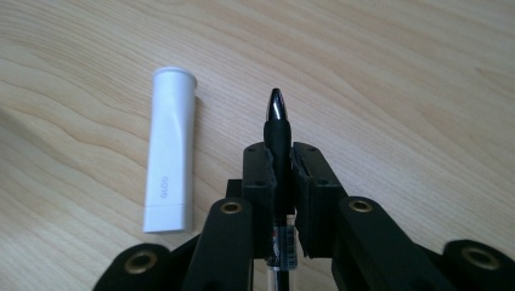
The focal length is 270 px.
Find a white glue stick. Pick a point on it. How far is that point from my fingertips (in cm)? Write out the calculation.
Where the fingertips would meet: at (277, 160), depth ≈ 11.2 cm
White glue stick: at (171, 152), depth ≈ 13.5 cm
Ahead = object depth - fingertip depth = 13.5 - 11.2 = 2.3 cm
Right of the fingertips ≈ -5.2 cm
Down from the fingertips ≈ -0.3 cm
Straight-line distance = sqrt(ahead^2 + right^2 + down^2) = sqrt(2.3^2 + (-5.2)^2 + (-0.3)^2) = 5.7 cm
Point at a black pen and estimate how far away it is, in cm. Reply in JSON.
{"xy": [277, 115], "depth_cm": 10.5}
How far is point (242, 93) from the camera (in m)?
0.17
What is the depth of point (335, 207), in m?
0.07
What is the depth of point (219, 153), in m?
0.16
